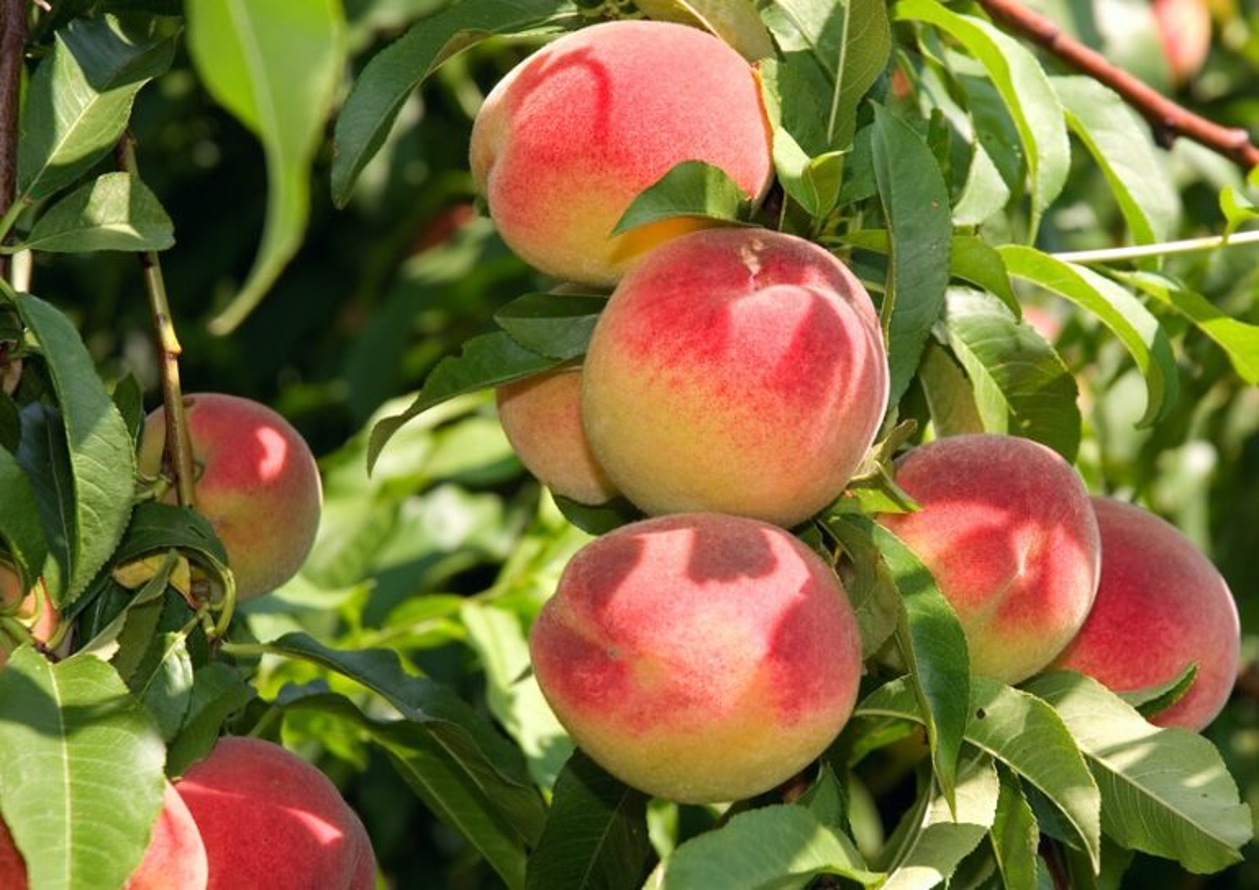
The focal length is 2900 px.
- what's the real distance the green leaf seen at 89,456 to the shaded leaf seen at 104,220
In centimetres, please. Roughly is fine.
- Approximately 7 cm.
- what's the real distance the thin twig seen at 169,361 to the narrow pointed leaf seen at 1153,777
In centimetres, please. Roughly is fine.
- Approximately 28 cm.
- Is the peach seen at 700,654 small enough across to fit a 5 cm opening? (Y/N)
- N
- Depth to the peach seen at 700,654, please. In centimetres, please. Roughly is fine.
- 65 cm, roughly.
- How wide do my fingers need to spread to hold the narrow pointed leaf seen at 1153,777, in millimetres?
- roughly 32 mm
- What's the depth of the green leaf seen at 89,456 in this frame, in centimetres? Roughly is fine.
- The depth is 68 cm.
